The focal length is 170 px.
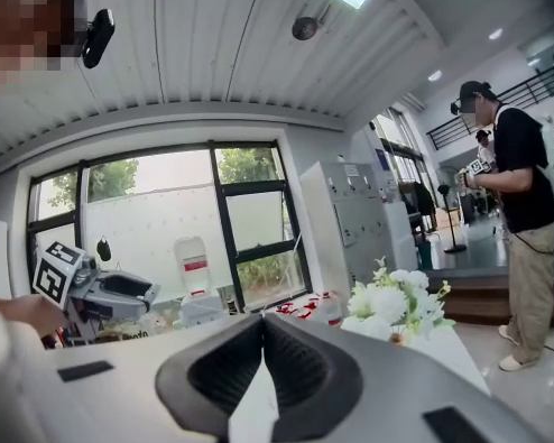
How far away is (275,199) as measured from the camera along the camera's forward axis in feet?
7.54

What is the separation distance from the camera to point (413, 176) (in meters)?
4.22

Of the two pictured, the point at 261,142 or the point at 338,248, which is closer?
the point at 338,248

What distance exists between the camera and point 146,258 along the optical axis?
1511 millimetres

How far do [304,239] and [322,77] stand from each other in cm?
207.7

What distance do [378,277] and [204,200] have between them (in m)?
1.96

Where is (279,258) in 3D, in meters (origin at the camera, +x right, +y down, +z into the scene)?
(0.040, 0.486, 2.179)

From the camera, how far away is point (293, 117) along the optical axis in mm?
2165

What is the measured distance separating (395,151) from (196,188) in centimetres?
500.1

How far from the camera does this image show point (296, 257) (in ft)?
7.48

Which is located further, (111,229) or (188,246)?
(111,229)

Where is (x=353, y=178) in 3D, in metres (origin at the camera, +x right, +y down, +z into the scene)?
(0.891, -0.496, 1.864)

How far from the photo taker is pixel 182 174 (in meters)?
1.85

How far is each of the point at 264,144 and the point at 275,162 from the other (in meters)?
0.32

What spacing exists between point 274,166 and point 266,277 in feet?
5.05

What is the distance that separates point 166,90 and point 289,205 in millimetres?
2015

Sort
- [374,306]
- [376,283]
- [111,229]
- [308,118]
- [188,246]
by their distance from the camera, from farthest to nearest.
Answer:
[308,118] → [111,229] → [188,246] → [376,283] → [374,306]

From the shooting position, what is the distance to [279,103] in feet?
6.81

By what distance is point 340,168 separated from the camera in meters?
1.81

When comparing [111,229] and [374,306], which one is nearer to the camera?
[374,306]

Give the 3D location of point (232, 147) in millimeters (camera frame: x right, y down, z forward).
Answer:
(-591, -1016, 2154)

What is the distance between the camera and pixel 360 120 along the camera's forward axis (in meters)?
2.42

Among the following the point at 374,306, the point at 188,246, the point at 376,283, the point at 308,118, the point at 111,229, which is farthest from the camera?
the point at 308,118
